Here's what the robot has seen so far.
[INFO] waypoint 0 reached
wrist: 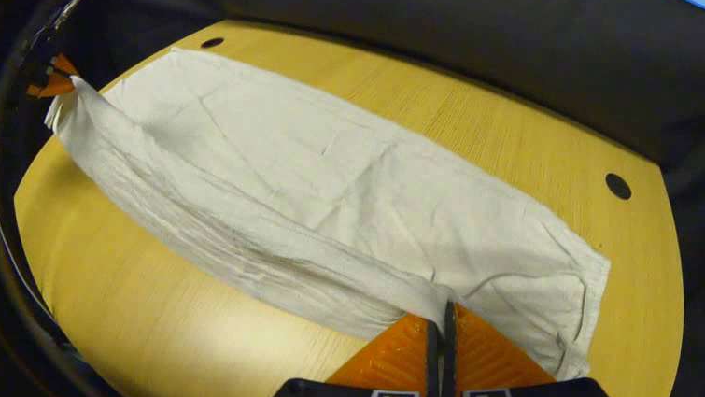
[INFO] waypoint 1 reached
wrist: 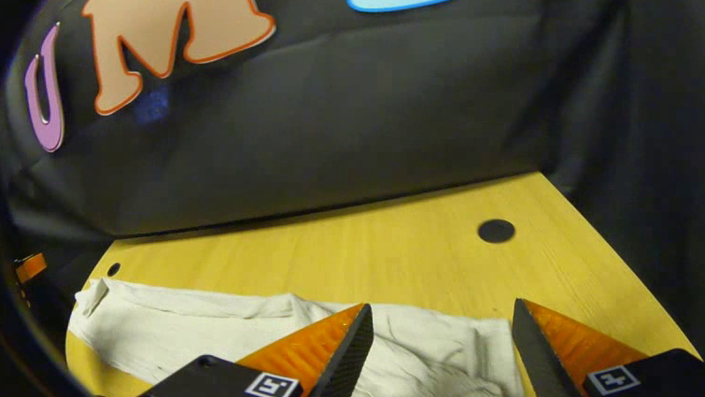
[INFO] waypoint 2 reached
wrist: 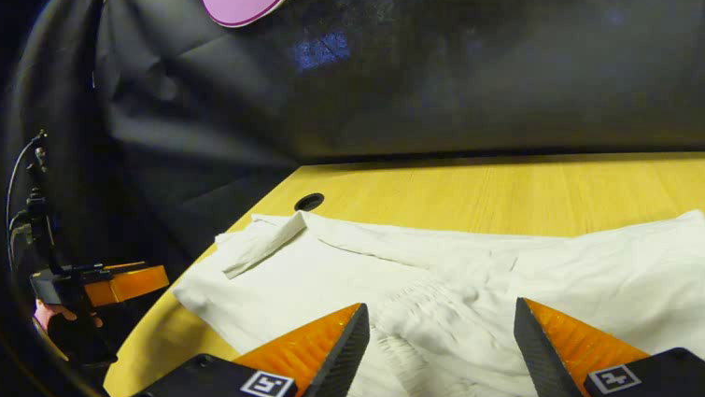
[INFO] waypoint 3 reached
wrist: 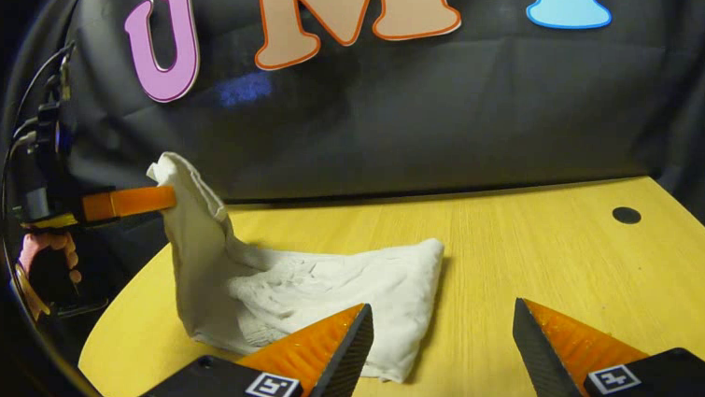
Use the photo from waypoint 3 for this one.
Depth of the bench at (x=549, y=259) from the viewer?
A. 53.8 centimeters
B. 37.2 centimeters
B
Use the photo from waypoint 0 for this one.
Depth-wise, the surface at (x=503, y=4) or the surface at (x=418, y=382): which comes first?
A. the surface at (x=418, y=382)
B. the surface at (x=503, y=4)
A
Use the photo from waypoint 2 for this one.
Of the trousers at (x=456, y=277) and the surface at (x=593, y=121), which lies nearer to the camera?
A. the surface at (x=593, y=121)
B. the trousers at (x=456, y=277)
B
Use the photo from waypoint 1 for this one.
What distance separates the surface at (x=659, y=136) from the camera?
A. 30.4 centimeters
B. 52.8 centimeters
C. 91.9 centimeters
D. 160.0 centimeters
A
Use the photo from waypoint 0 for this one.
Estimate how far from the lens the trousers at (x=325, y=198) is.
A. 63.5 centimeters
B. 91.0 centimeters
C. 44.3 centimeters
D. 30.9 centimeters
D
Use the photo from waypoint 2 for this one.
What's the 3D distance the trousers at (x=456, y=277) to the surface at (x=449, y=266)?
1.8 centimeters
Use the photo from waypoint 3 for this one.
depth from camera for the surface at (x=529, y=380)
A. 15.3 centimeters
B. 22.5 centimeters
B
